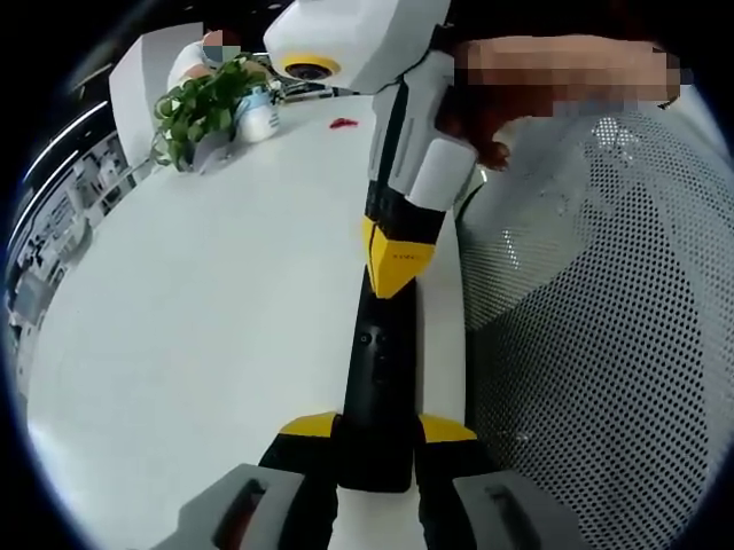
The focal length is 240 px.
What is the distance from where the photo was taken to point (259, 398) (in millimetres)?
130

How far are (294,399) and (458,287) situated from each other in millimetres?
140

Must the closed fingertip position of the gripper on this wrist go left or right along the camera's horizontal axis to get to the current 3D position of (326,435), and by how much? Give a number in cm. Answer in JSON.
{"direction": "left", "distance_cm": 1.9}

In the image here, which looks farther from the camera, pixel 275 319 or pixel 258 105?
pixel 258 105

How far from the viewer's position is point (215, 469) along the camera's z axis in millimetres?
95

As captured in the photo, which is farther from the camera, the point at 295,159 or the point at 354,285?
the point at 295,159

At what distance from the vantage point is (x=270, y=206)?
0.26 metres

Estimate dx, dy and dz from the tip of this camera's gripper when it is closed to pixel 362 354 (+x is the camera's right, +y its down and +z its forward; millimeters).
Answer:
(-7, -15, 12)

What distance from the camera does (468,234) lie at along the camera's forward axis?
209mm

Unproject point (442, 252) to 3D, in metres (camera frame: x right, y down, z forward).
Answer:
(0.054, -0.035, 0.201)

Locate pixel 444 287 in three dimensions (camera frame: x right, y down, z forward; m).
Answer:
(0.049, -0.005, 0.179)

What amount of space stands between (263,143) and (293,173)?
0.28 metres

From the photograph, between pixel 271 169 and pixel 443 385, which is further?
pixel 271 169

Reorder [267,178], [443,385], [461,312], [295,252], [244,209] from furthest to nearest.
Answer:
[267,178] → [244,209] → [295,252] → [461,312] → [443,385]

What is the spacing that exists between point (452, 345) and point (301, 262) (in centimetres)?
13.9

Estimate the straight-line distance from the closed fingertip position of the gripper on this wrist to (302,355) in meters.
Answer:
0.06

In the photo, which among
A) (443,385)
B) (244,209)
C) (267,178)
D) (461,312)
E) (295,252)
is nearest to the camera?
(443,385)

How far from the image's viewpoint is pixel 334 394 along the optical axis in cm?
13.3

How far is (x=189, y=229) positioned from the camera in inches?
9.75

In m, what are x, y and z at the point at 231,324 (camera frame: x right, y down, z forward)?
(-0.115, 0.025, 0.162)

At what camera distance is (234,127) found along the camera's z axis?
405 millimetres

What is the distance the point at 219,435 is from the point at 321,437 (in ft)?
0.30

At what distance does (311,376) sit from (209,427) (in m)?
0.09

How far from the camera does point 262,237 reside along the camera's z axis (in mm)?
224

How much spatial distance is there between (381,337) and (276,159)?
398 millimetres

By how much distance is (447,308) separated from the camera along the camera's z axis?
0.17m

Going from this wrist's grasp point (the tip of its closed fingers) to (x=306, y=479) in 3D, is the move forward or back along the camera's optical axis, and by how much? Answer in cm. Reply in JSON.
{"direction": "back", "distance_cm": 6.8}
